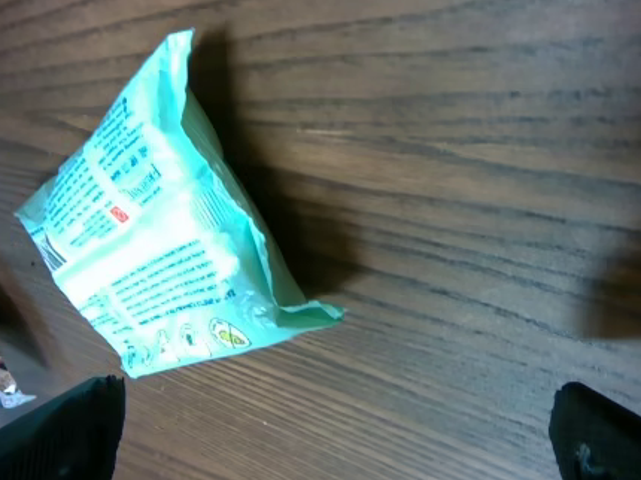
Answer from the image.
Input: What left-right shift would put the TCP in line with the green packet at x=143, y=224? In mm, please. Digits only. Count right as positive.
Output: -53
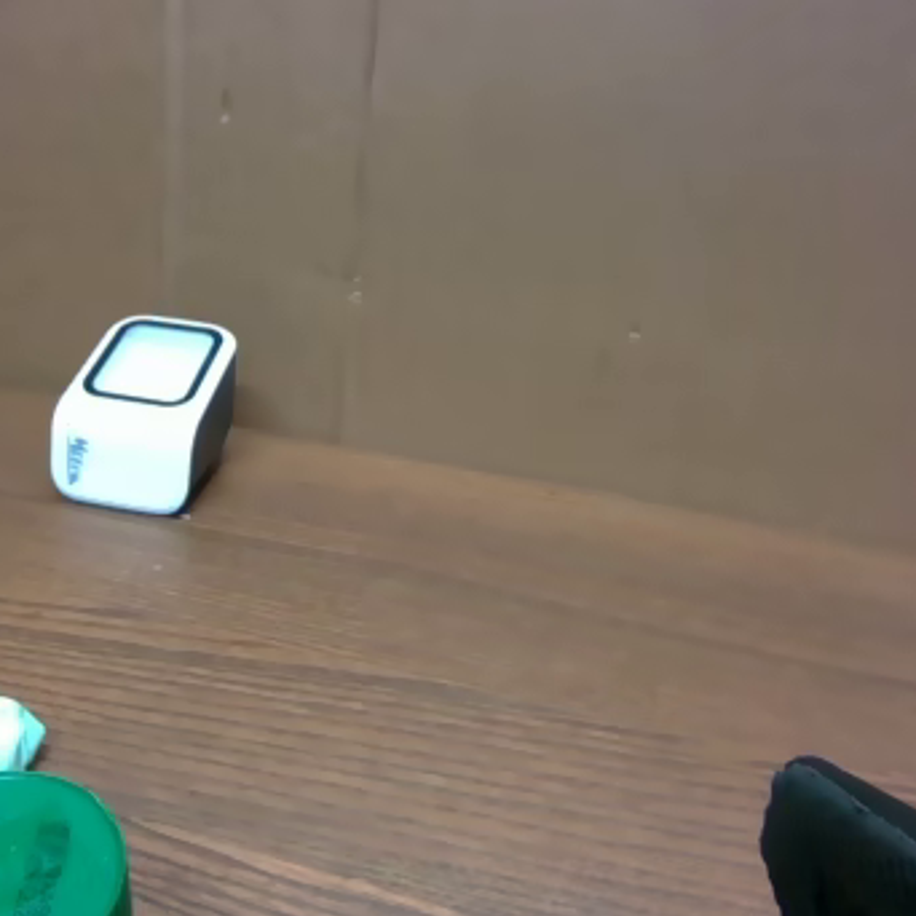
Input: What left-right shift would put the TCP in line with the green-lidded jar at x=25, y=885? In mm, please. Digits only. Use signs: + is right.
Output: -75
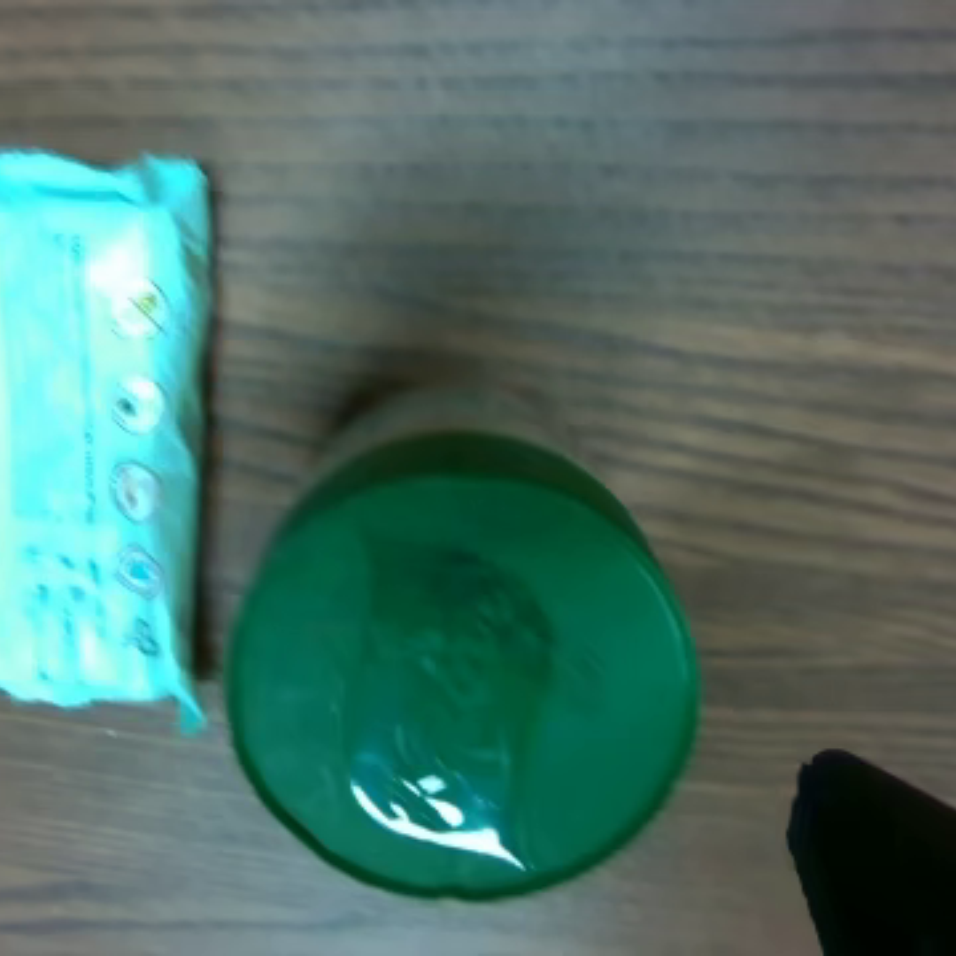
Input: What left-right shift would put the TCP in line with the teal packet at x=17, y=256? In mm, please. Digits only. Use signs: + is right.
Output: -71
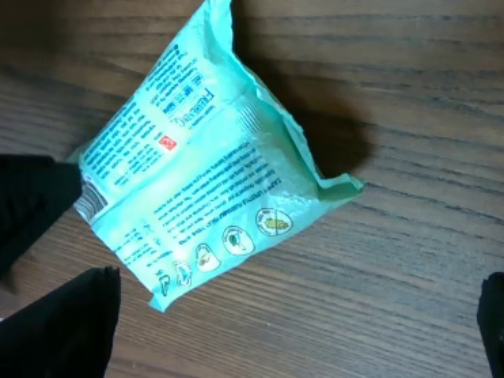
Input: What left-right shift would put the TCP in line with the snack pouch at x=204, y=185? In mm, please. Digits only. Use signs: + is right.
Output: -34
